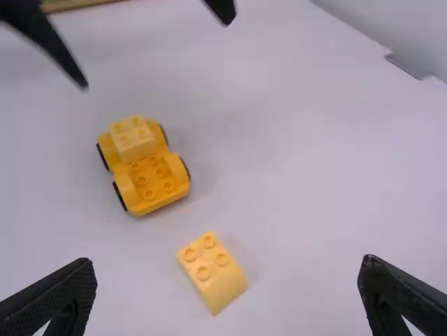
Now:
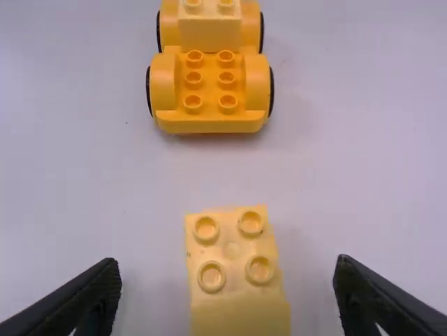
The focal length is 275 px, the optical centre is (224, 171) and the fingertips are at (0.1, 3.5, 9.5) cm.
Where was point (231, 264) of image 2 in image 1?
[208, 263]
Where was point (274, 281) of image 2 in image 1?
[230, 261]
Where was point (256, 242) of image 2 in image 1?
[214, 248]
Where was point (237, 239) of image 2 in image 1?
[205, 251]
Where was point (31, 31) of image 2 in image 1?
out of view
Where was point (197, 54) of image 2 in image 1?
[136, 164]
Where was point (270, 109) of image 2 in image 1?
[189, 179]
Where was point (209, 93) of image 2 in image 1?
[155, 185]
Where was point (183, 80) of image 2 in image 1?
[137, 184]
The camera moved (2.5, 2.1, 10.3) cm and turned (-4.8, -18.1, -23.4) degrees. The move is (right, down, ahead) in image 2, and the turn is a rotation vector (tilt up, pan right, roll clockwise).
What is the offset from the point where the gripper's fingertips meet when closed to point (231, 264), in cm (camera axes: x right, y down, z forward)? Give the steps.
Match in image 1: (208, 263)
Lens distortion: small
With the camera's turn undone = (208, 263) rotated by (4.8, 18.1, 23.4) degrees = (262, 243)
Shift in x = 262 − 231 = 31 px
Pixels from centre = 262 − 224 = 38 px
Depth = (focal length × move right − pixels from centre × move ahead) ÷ shift = (275 × 2.5 − 38 × 10.3) ÷ 31 = (687.5 − 391.4) ÷ 31 = 296.1 ÷ 31 = 9.6 cm
Right of the camera = (x − centre x) × depth ÷ focal length = (231 − 224) × 9.6 ÷ 275 = 0.2 cm
Down from the camera = (y − centre y) × depth ÷ focal length = (264 − 171) × 9.6 ÷ 275 = 3.2 cm
Offset = (right, down, depth) − fingertips = (0.2, 3.2, 9.6) − (0.1, 3.5, 9.5) = (0.1, -0.3, 0.1) cm
Would the fingertips close on that exact spot? yes
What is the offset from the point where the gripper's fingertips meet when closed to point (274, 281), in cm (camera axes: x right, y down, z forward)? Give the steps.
Match in image 1: (230, 261)
Lens distortion: small
With the camera's turn undone = (230, 261) rotated by (4.8, 18.1, 23.4) degrees = (284, 252)
Shift in y = 252 − 281 = -29 px
Pixels from centre = 252 − 171 = 81 px
Depth = (focal length × move down − pixels from centre × move ahead) ÷ shift = (275 × 2.1 − 81 × 10.3) ÷ (-29) = (577.5 − 834.3) ÷ (-29) = -256.8 ÷ (-29) = 8.9 cm
Right of the camera = (x − centre x) × depth ÷ focal length = (274 − 224) × 8.9 ÷ 275 = 1.6 cm
Down from the camera = (y − centre y) × depth ÷ focal length = (281 − 171) × 8.9 ÷ 275 = 3.6 cm
Offset = (right, down, depth) − fingertips = (1.6, 3.6, 8.9) − (0.1, 3.5, 9.5) = (1.5, 0.1, -0.6) cm
Would the fingertips close on that exact spot? yes
